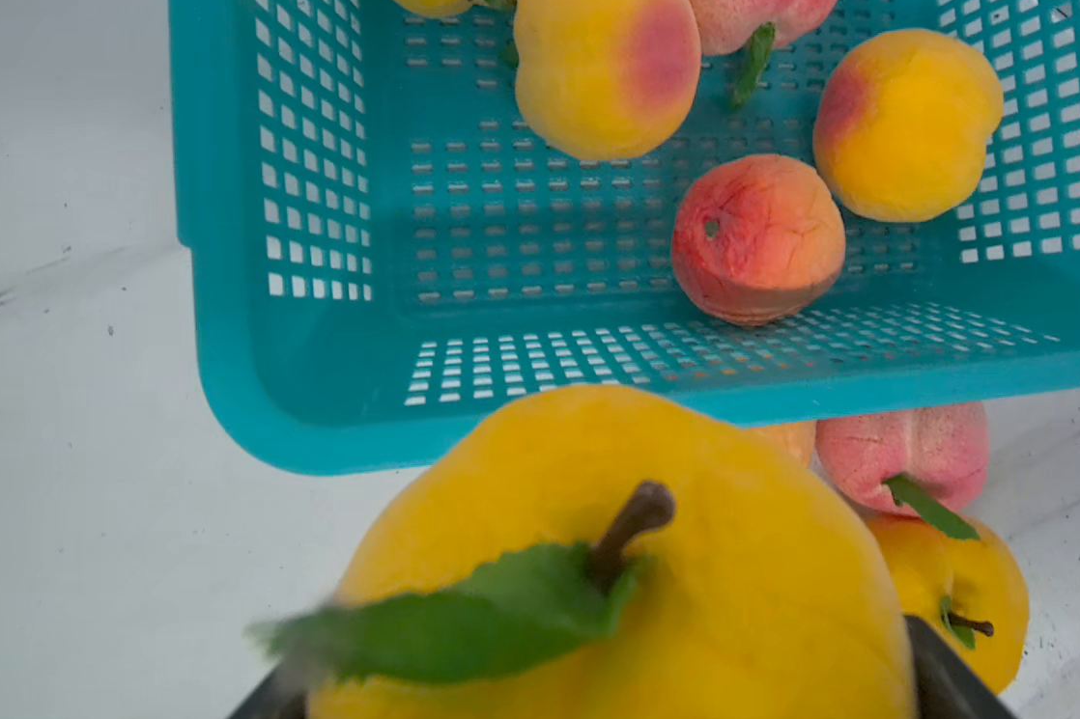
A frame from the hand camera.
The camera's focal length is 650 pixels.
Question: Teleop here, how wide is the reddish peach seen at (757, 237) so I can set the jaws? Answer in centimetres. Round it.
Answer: Approx. 7 centimetres

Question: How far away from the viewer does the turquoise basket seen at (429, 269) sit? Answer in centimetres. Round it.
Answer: Approx. 29 centimetres

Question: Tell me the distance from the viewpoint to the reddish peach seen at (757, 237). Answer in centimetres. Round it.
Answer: Approx. 25 centimetres

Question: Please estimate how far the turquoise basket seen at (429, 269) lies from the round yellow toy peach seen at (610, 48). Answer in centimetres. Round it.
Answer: Approx. 12 centimetres

